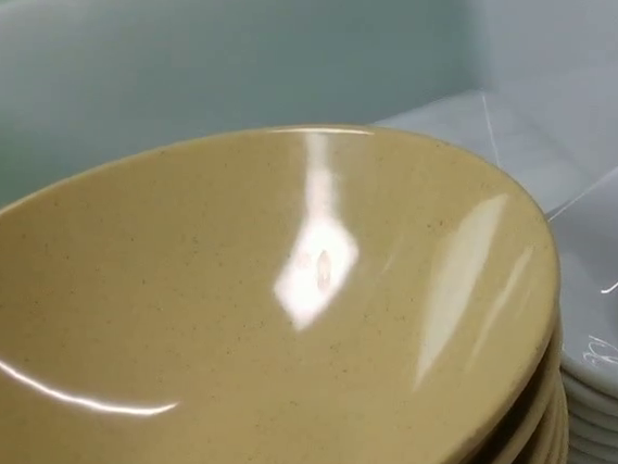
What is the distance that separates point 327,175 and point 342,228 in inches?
0.88

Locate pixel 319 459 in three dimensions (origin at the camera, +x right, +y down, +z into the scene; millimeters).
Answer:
(4, 78, 334)

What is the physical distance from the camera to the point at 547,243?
0.273 m

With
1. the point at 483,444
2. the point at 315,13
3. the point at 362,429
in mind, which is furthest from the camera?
the point at 315,13

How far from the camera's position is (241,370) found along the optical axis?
1.226ft

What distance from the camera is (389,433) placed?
1.063 ft

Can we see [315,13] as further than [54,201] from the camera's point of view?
Yes

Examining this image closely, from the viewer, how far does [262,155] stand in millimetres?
392

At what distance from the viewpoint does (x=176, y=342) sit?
378 mm

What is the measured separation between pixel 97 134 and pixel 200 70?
0.077 metres

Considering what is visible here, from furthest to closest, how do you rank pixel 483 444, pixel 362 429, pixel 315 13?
1. pixel 315 13
2. pixel 362 429
3. pixel 483 444

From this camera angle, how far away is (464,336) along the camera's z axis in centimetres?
30.8

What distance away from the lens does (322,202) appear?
1.256 ft

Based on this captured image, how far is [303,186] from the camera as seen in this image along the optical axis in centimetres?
38.6

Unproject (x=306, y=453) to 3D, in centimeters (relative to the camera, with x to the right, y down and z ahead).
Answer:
(-0.1, 7.7, 33.8)

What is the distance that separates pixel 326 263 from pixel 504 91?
31.8 centimetres

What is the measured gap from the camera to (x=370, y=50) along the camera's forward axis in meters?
0.651

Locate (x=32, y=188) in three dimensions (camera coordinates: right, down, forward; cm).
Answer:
(-17.6, -2.7, 63.9)

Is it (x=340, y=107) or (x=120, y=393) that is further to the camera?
(x=340, y=107)

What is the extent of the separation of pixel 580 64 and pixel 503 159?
3.27 inches

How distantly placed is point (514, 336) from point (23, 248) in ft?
0.632

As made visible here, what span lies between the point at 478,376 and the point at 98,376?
0.156 m

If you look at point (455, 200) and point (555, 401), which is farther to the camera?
point (455, 200)
